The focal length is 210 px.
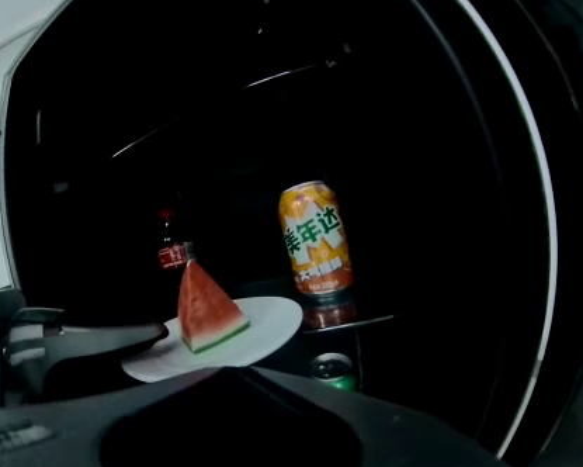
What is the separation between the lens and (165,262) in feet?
0.860

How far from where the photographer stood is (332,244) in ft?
0.673

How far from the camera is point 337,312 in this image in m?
0.194

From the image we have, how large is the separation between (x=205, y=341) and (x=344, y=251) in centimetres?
15.1

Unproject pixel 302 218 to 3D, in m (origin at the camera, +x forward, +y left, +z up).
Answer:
(0.206, -0.011, 0.014)

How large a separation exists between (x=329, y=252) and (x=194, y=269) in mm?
124

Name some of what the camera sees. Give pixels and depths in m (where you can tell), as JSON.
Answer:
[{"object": "wedge", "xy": [205, 308], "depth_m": 0.145}, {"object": "red label", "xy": [169, 249], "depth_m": 0.263}, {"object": "plate", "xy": [263, 325]}, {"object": "orange drink can", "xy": [316, 241], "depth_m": 0.204}, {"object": "green can", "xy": [335, 370], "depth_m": 0.223}]

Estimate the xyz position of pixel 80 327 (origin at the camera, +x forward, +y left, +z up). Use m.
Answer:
(0.079, 0.125, -0.055)

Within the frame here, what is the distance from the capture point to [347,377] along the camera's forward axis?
0.215 meters

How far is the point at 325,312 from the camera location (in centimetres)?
19.8

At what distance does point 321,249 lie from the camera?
204mm

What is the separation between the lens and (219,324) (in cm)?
14.2

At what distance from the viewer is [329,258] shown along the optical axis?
0.669 feet
